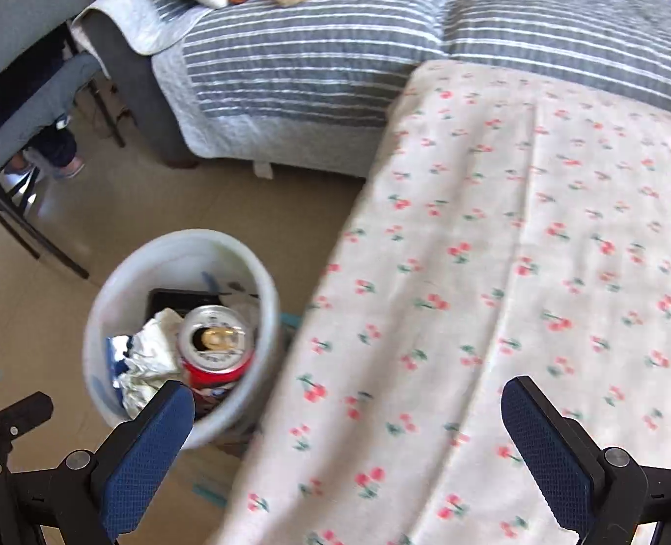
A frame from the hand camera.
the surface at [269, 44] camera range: 18.3 inches.
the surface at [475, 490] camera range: 6.0 inches.
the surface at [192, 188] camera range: 34.1 inches.
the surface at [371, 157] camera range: 22.6 inches.
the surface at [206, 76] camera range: 22.0 inches.
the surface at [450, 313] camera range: 8.3 inches.
